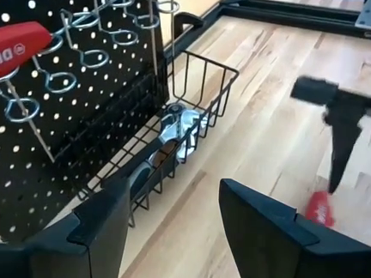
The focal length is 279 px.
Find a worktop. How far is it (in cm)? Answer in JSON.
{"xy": [259, 72], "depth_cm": 52.2}
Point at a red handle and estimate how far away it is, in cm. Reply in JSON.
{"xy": [318, 207], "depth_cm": 33.0}
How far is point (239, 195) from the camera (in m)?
0.087
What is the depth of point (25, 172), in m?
0.284
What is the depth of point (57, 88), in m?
0.278
